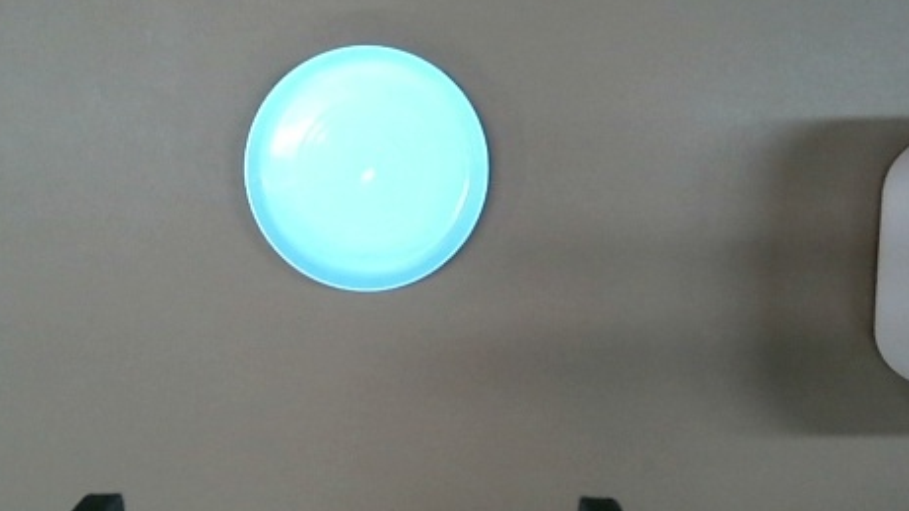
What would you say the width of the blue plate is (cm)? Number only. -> 18.9
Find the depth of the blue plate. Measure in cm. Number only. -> 59.1
